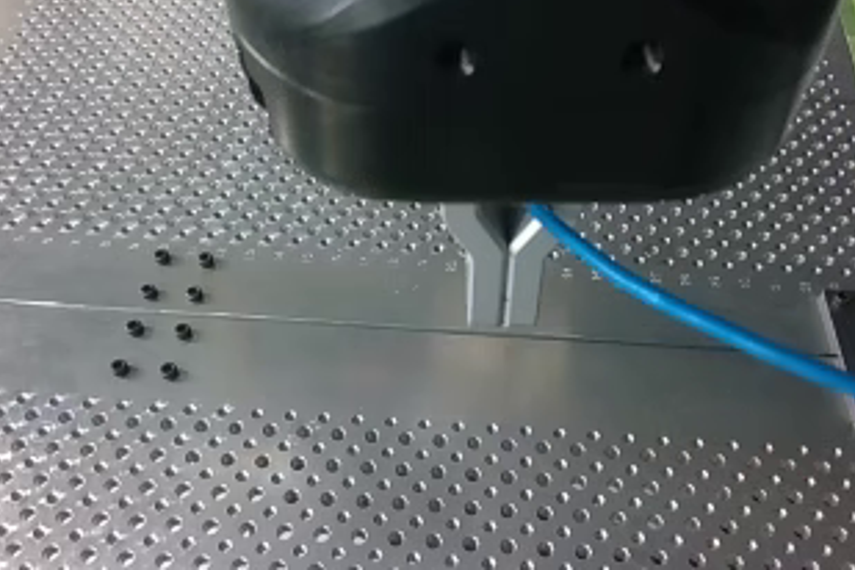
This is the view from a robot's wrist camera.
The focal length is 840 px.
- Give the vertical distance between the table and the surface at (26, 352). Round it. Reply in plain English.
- The surface at (26, 352) is 0 centimeters above the table.
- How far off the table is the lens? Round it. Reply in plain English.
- The lens's height over the table is 44 centimeters.
